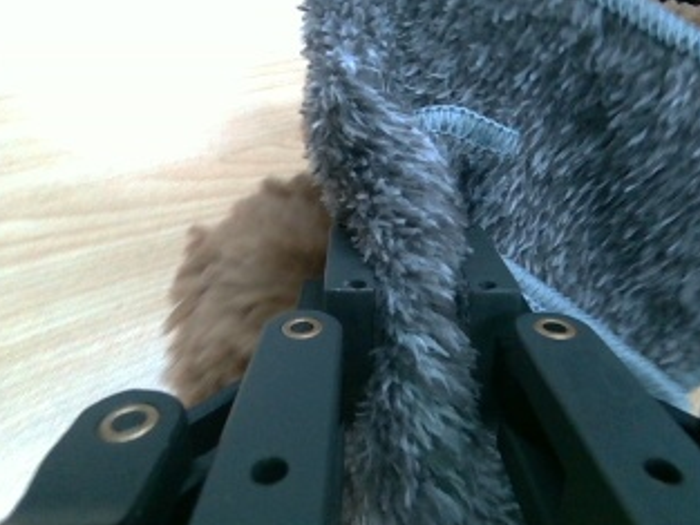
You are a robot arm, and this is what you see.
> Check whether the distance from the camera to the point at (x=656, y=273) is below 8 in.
Yes
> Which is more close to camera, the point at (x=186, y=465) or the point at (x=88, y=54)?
The point at (x=186, y=465)
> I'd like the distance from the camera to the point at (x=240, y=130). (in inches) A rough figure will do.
9 in
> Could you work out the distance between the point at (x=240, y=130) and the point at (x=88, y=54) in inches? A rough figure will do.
3 in
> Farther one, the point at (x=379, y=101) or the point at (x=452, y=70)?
The point at (x=452, y=70)
